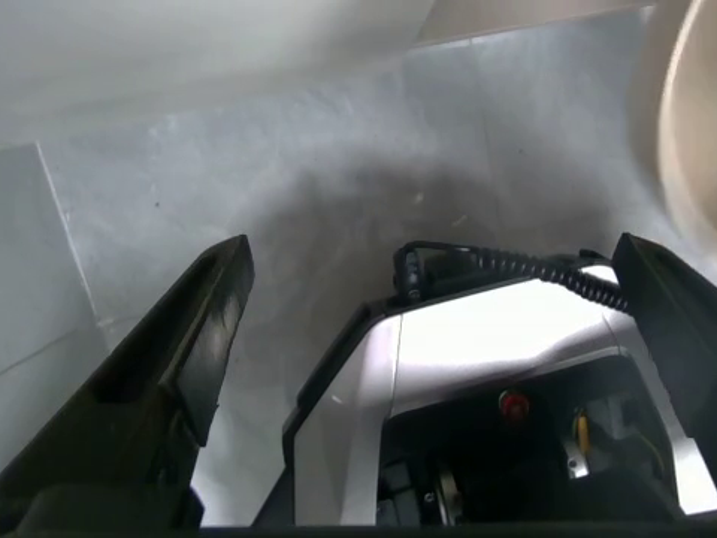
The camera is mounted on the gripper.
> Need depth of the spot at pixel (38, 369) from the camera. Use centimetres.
55.8
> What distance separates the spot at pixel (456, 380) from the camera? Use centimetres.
45.8
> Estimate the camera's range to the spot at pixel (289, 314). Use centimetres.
68.3
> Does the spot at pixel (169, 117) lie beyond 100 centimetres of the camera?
No
